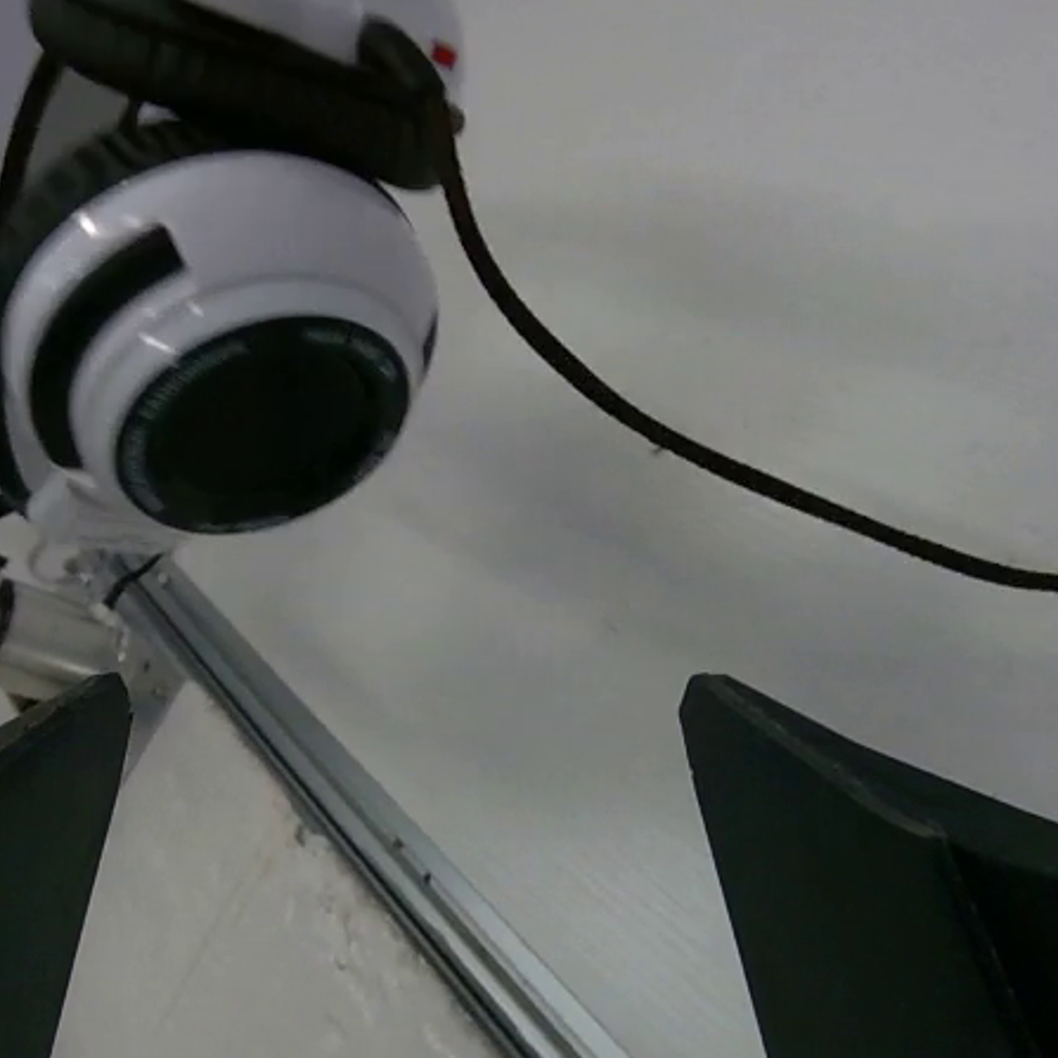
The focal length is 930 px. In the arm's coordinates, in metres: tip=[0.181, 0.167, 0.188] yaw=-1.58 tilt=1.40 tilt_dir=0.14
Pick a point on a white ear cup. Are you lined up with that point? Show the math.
White ear cup: pixel (226, 356)
Where the gripper would land if lowered straight down: (838, 864)
Offset right in the picture: about -0.032 m
Offset up in the picture: about 0.077 m
Picture right, in the arm's axes = (cos(yaw), sin(yaw)) = (cos(-1.58), sin(-1.58)) = (-0.009, -1.000)
Picture up, in the arm's axes = (-sin(yaw), cos(yaw)) = (1.000, -0.009)
Move = offset right * picture right + offset up * picture up = -0.032 * (-0.009, -1.000) + 0.077 * (1.000, -0.009) = (0.077, 0.031) m
Goal = tip + move = (0.181, 0.167) + (0.077, 0.031) = (0.258, 0.198) m
Distance to move = sqrt(0.077^2 + 0.031^2) = 0.083 m
Lined up (within 0.02 m)? 0.083 >= 0.02, so no
